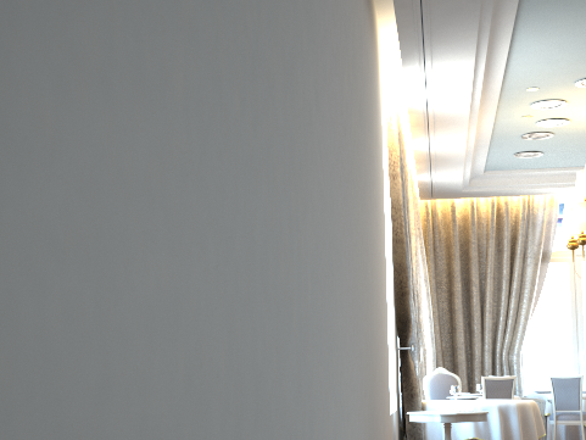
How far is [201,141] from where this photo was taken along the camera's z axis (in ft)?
7.74

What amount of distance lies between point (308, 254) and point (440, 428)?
8.10 m

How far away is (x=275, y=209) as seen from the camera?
3415 millimetres

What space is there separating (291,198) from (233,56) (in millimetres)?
1087

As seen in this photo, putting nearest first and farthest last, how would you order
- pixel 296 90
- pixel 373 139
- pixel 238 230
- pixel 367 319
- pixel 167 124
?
pixel 167 124 < pixel 238 230 < pixel 296 90 < pixel 367 319 < pixel 373 139

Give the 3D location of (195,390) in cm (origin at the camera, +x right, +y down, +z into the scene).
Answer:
(-20, 35, 221)

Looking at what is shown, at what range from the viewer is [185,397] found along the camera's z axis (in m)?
2.12

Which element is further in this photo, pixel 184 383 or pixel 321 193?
pixel 321 193

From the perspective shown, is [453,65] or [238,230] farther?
[453,65]

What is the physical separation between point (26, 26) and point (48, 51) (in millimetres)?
77

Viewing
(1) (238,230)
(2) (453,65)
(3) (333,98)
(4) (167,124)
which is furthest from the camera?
(2) (453,65)

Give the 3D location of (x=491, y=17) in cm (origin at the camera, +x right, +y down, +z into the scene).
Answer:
(166, -170, 921)

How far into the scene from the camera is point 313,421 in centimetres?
420

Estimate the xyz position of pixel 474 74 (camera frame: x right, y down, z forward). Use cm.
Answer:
(180, -144, 1088)

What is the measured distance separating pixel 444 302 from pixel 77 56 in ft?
55.7

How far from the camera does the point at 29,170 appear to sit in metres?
1.35

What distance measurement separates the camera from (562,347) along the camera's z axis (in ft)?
79.8

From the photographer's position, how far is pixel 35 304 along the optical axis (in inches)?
53.1

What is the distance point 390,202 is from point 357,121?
15.7ft

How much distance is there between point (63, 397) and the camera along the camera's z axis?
56.4 inches

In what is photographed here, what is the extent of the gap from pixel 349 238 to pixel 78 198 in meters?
4.70

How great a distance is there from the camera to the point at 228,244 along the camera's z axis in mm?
2618

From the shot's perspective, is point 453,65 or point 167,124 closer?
point 167,124
